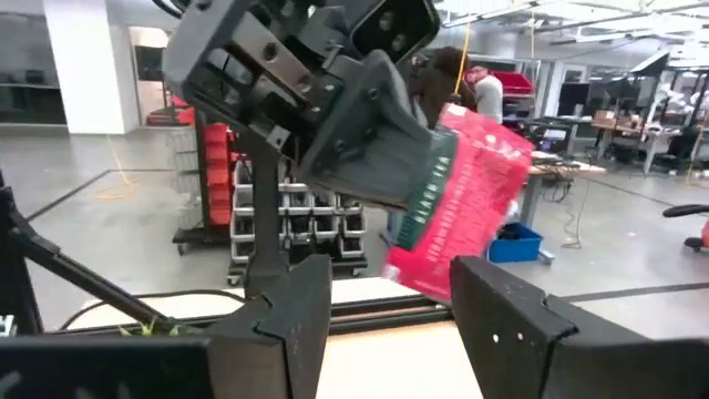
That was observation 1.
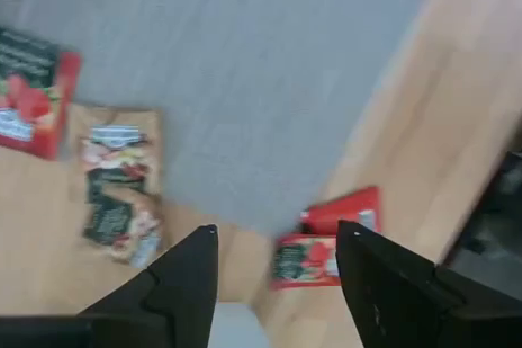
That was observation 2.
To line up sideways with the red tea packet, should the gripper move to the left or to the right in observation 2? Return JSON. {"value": "left"}
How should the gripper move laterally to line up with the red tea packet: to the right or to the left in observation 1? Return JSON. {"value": "right"}
